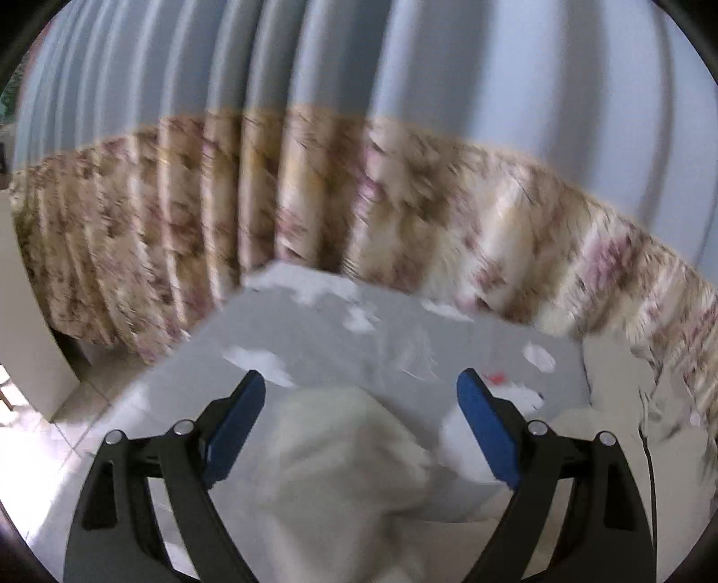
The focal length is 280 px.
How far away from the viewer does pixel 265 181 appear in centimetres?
42.4

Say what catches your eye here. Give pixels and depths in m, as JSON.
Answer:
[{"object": "grey polar-bear bedsheet", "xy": [359, 350], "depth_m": 0.307}]

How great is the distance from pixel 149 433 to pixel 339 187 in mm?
450

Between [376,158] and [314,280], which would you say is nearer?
[376,158]

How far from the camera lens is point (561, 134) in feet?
0.88

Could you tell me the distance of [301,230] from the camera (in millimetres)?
433

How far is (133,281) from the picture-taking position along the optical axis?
71.3 centimetres

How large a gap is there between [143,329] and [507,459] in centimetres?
116.3

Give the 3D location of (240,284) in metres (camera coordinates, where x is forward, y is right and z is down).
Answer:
(0.537, -0.249, -0.023)

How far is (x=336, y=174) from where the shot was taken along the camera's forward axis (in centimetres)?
43.6

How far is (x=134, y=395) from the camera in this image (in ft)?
0.63

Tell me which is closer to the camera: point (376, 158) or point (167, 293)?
point (376, 158)

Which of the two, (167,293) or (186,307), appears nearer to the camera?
(186,307)

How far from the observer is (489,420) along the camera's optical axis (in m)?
0.08

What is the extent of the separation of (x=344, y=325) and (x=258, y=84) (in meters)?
0.39

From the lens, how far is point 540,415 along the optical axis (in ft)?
0.81

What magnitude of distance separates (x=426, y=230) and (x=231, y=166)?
1.215 feet

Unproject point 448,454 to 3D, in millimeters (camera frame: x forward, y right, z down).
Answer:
(207, 80, 142)
